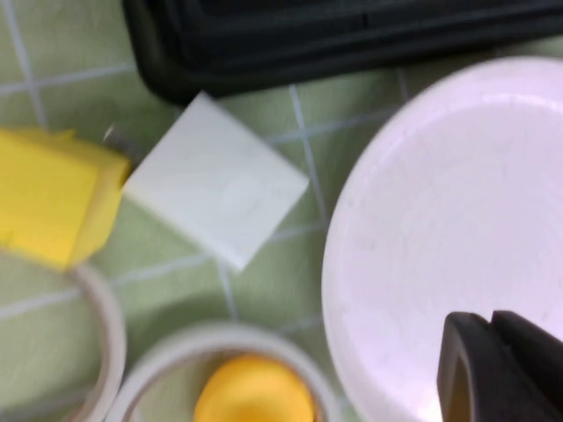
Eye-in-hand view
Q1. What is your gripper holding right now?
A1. Nothing that can be seen

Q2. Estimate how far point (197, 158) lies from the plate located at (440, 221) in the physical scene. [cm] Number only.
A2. 12.1

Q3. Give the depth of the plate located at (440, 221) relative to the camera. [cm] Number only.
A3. 25.6

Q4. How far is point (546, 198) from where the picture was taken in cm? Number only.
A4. 26.9

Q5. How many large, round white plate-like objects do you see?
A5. Just one

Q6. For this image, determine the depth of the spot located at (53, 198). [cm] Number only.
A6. 18.1

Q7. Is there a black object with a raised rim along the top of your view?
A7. Yes, a black object with a raised rim is at the top.

